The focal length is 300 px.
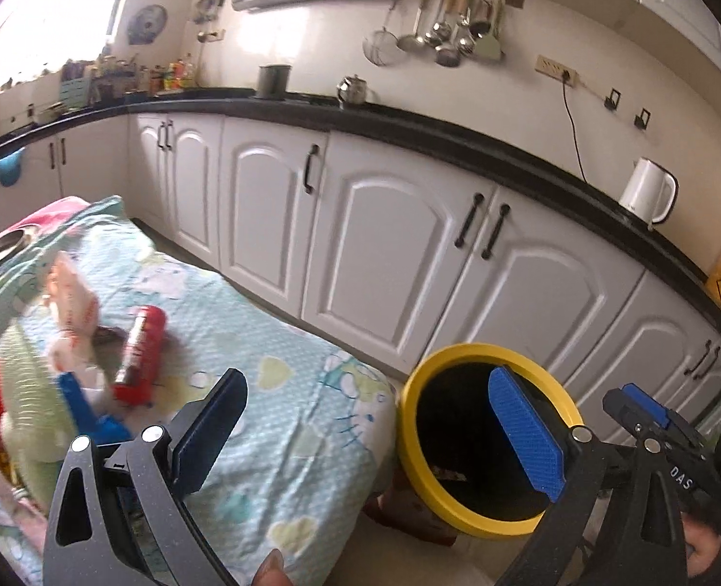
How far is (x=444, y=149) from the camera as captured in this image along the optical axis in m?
0.518

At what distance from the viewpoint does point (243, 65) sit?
1.175 metres

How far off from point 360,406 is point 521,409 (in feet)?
0.563

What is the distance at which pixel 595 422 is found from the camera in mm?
619

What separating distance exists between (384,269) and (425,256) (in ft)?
0.373

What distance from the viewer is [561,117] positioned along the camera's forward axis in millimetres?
743

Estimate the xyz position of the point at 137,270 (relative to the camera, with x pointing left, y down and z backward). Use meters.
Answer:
(0.270, -0.027, -0.285)

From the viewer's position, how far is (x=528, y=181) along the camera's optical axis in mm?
468

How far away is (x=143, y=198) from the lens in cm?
115.6

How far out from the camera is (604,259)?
0.463 metres

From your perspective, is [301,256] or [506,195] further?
[301,256]

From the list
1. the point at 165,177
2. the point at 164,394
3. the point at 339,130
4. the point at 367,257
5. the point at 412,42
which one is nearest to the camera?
the point at 164,394

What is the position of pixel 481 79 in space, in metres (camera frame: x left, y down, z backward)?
(-0.443, -0.786, -0.819)

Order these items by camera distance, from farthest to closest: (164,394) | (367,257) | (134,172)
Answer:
1. (134,172)
2. (367,257)
3. (164,394)

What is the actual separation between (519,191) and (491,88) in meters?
0.664

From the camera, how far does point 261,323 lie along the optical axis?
28.3 cm

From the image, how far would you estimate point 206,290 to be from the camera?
11.62 inches

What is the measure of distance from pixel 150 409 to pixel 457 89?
1.228 m

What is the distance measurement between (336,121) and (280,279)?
520 millimetres

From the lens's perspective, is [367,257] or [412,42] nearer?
[367,257]

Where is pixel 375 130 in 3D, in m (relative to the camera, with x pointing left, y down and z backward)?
(-0.032, -0.344, -0.562)

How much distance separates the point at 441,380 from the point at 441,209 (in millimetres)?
372
